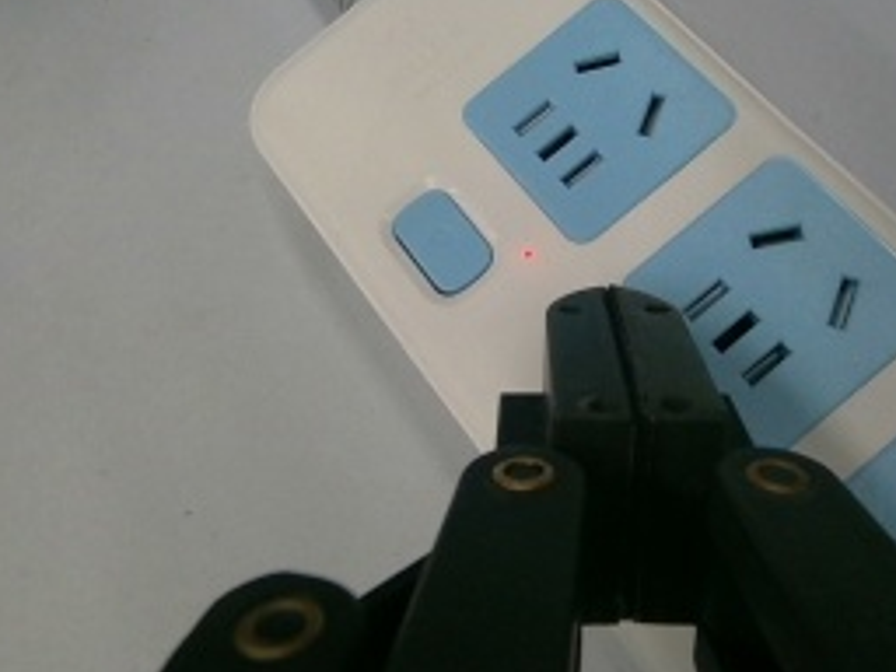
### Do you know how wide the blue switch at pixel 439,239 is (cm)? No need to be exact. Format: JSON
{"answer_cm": 1}

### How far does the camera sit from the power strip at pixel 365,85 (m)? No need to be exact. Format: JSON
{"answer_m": 0.14}

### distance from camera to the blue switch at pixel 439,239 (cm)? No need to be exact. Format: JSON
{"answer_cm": 13}

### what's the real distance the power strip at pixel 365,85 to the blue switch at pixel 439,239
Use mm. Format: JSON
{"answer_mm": 34}

